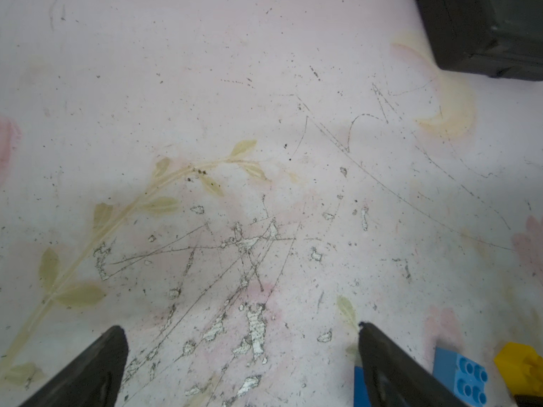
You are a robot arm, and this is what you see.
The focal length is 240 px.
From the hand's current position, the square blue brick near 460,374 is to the right.
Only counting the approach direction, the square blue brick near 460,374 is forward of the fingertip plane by 2.3 in.
